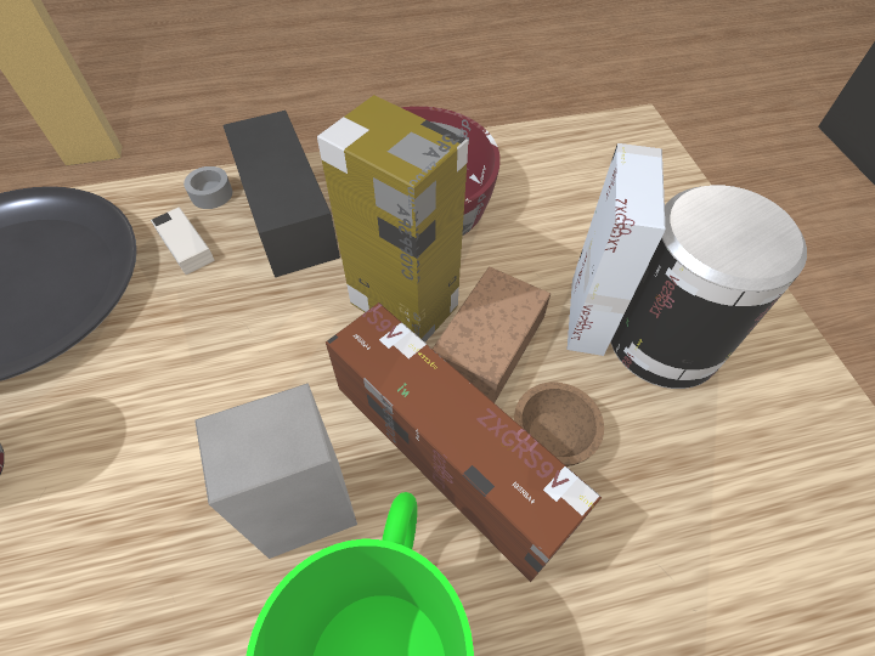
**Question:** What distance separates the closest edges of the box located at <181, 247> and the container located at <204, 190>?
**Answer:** 1.5cm.

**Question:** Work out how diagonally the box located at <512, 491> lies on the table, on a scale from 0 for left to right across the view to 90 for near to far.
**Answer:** 45°.

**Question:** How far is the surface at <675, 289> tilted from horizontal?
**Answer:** 90°.

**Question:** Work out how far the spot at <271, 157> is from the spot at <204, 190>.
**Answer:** 8.1cm.

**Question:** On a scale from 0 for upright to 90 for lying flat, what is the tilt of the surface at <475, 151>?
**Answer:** 10°.

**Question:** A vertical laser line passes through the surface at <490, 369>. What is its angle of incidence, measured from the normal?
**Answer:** 0°.

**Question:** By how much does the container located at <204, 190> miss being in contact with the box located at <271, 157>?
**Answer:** 1.0cm.

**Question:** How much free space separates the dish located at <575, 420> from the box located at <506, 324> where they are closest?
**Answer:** 1.5cm.

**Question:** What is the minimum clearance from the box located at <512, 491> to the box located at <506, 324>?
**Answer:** 1.0cm.

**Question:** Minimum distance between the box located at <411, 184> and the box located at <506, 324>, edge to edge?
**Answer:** 1.1cm.

